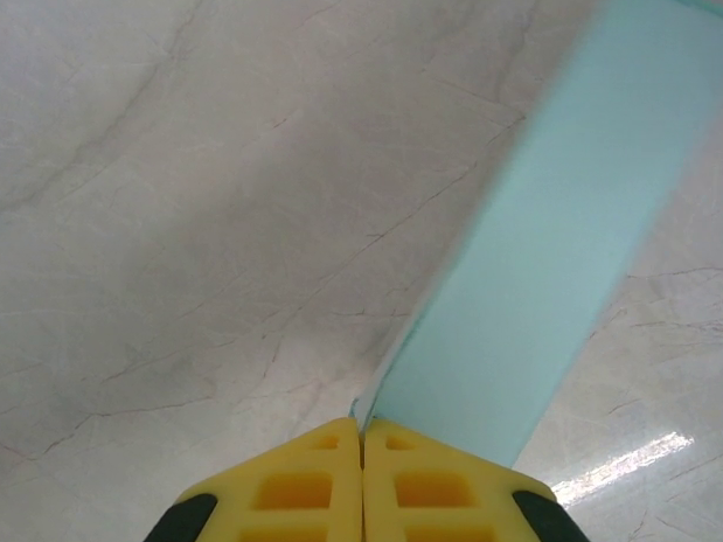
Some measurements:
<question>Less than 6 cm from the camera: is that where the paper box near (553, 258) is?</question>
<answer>no</answer>
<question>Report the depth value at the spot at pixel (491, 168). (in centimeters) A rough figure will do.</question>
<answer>Close to 23 cm.</answer>
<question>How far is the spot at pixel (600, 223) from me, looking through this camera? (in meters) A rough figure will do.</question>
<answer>I'd estimate 0.12 m.</answer>
